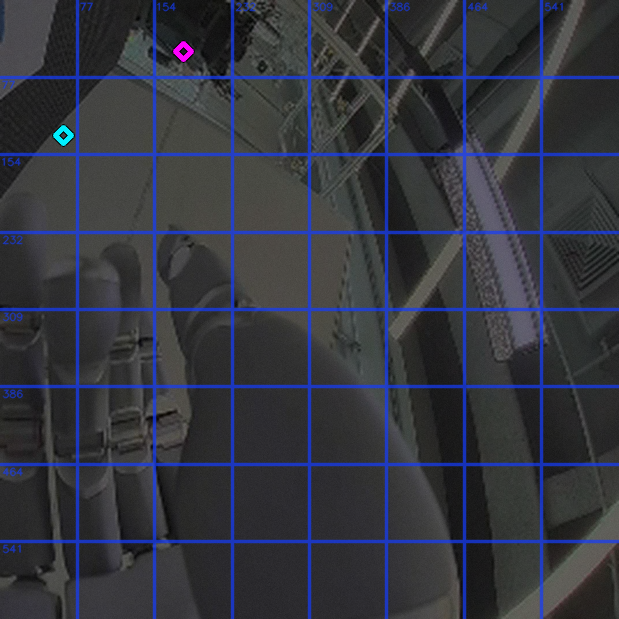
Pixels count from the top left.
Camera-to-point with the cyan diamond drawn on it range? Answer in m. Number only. 0.921
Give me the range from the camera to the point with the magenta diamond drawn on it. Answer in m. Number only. 1.498
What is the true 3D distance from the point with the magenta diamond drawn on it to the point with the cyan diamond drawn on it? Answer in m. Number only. 0.891
